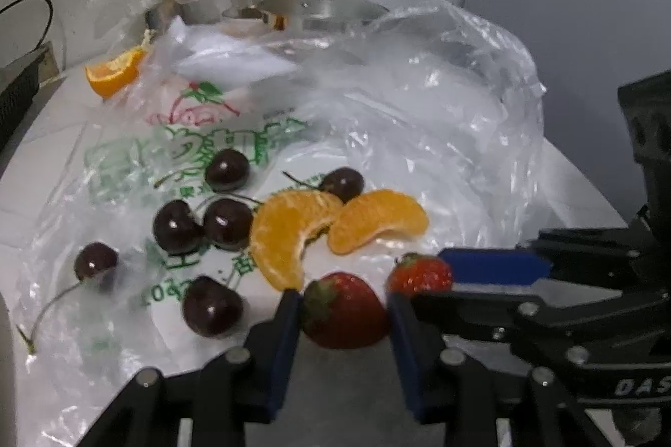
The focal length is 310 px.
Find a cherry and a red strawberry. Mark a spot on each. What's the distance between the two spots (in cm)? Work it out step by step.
Cherry: at (212, 306), depth ≈ 11.8 cm
Red strawberry: at (343, 311), depth ≈ 10.6 cm
Difference in the image plane ≈ 5.5 cm
Depth difference = 11.8 - 10.6 = 1.2 cm
Distance = sqrt(difference in the image plane^2 + depth difference^2) = sqrt(5.5^2 + 1.2^2) = 5.6 cm
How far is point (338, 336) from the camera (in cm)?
10.7
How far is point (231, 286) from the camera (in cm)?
14.7
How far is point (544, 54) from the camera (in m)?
0.351
